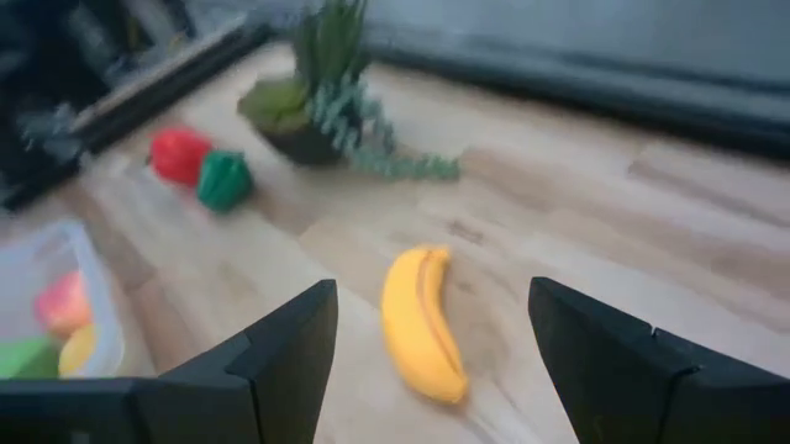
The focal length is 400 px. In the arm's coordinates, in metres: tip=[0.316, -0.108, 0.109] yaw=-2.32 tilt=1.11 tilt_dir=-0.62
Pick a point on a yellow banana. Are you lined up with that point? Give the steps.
Yellow banana: at (421, 322)
Going straight down, the gripper lands at: (477, 425)
Error right in the image ≈ -0.021 m
Error up in the image ≈ 0.045 m
Image right, in the arm's axes = (cos(yaw), sin(yaw)) = (cos(-2.32), sin(-2.32)) = (-0.681, -0.732)
Image up, in the arm's axes = (-sin(yaw), cos(yaw)) = (0.732, -0.681)
Move = error right × image right + error up × image up = -0.021 × (-0.681, -0.732) + 0.045 × (0.732, -0.681) = (0.047, -0.015) m
New position = tip + move = (0.316, -0.108) + (0.047, -0.015) = (0.363, -0.123) m
Distance to move = √(0.047² + (-0.015)²) = 0.049 m
Lined up (within 0.02 m)? 0.049 ≥ 0.02, so no
